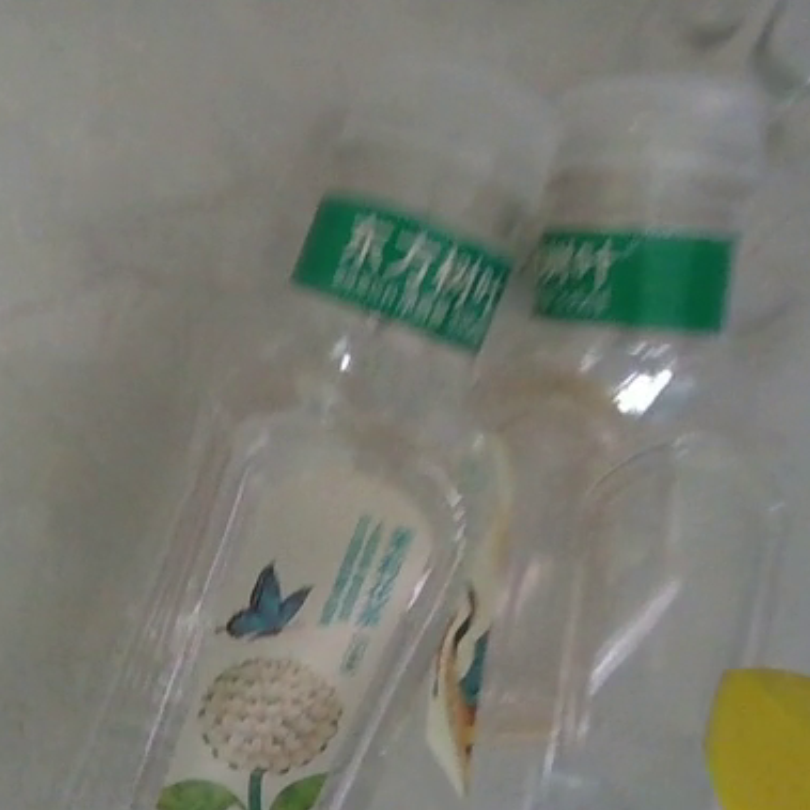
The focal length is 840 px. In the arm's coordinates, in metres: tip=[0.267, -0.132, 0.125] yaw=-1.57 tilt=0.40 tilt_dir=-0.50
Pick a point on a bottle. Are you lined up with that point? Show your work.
Bottle: pixel (343, 492)
Spot straight below the gripper: (255, 581)
Error right in the image ≈ 0.014 m
Error up in the image ≈ 0.014 m
Image right, in the arm's axes = (cos(yaw), sin(yaw)) = (cos(-1.57), sin(-1.57)) = (0.001, -1.000)
Image up, in the arm's axes = (-sin(yaw), cos(yaw)) = (1.000, 0.001)
Move = error right · image right + error up · image up = 0.014 · (0.001, -1.000) + 0.014 · (1.000, 0.001) = (0.014, -0.014) m
Target = tip + move = (0.267, -0.132) + (0.014, -0.014) = (0.281, -0.146) m
Length of the move = √(0.014² + (-0.014)²) = 0.01980 m
Lined up (within 0.02 m)? 0.01980 < 0.02, so yes
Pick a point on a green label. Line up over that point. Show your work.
Green label: pixel (385, 261)
Spot straight below the gripper: (255, 581)
Error right in the image ≈ 0.024 m
Error up in the image ≈ 0.053 m
Image right, in the arm's axes = (cos(yaw), sin(yaw)) = (cos(-1.57), sin(-1.57)) = (0.001, -1.000)
Image up, in the arm's axes = (-sin(yaw), cos(yaw)) = (1.000, 0.001)
Move = error right · image right + error up · image up = 0.024 · (0.001, -1.000) + 0.053 · (1.000, 0.001) = (0.053, -0.024) m
Target = tip + move = (0.267, -0.132) + (0.053, -0.024) = (0.320, -0.156) m
Length of the move = √(0.053² + (-0.024)²) = 0.058 m
Lined up before the move (within 0.02 m)? 0.058 ≥ 0.02, so no
